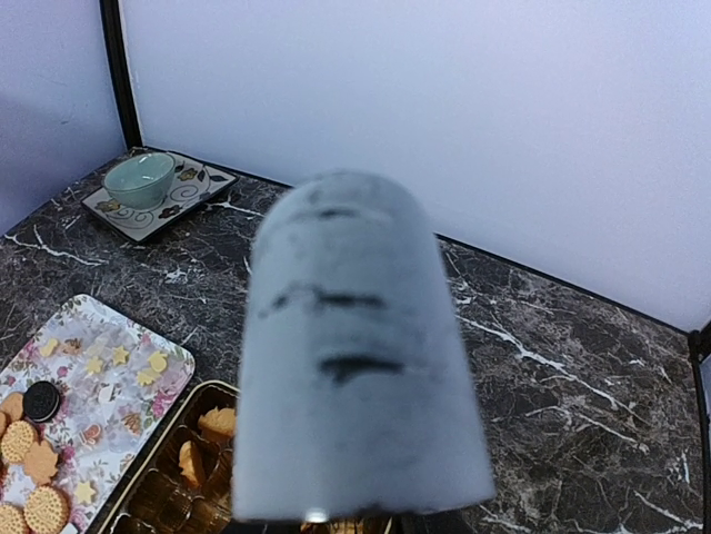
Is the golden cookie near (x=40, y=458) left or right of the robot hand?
left
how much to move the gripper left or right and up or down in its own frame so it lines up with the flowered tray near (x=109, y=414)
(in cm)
23.1 to the left, 17.2 down
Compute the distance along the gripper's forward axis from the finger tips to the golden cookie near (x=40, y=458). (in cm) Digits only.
8.0
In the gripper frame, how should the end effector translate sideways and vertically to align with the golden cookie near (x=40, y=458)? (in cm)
28.3 to the left, 17.7 down
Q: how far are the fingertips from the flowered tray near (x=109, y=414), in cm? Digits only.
32.5
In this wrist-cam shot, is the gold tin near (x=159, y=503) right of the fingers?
no
